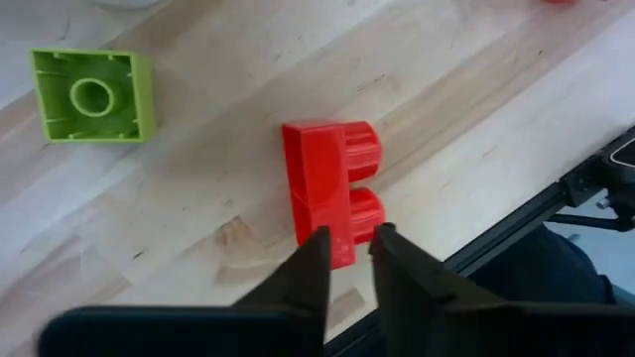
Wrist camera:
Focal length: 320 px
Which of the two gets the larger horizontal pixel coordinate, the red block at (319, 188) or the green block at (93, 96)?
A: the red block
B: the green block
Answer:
A
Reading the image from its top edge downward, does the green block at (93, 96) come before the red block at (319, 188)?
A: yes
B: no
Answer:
A
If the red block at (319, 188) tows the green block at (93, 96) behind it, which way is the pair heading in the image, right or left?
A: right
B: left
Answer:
A
